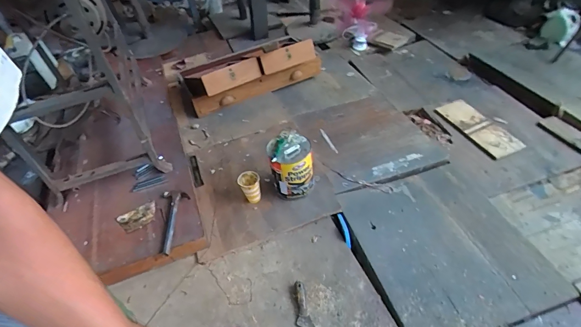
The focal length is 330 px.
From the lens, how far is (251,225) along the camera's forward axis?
1252mm

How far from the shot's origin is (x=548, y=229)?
127.2 cm

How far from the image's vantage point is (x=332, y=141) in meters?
1.582

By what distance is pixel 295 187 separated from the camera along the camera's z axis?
49.19 inches

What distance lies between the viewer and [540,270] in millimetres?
1101

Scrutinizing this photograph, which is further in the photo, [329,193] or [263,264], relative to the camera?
[329,193]

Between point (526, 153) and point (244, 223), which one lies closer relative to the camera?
point (244, 223)

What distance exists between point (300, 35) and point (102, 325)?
8.823 ft

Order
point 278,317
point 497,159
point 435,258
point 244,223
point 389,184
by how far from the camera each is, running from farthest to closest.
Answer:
point 497,159
point 389,184
point 244,223
point 435,258
point 278,317

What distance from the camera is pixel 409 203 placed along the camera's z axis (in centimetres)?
132.6

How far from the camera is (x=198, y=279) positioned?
113.2 cm

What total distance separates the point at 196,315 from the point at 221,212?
39.5 centimetres

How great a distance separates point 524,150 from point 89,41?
6.022 feet

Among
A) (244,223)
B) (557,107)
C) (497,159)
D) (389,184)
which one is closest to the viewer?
(244,223)

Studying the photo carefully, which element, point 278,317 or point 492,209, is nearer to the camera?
point 278,317

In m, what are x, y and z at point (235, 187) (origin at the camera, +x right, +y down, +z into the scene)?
(-0.230, 0.103, 1.396)

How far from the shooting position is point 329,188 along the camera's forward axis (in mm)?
1361

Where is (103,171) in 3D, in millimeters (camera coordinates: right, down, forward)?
(-731, 31, 1294)

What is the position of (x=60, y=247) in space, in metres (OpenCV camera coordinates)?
(-0.200, 0.073, 0.287)

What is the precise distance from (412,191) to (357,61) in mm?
1117

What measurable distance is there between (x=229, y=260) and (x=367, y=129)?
2.909ft

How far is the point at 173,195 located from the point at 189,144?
42.5 centimetres

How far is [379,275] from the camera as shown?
109.1 centimetres
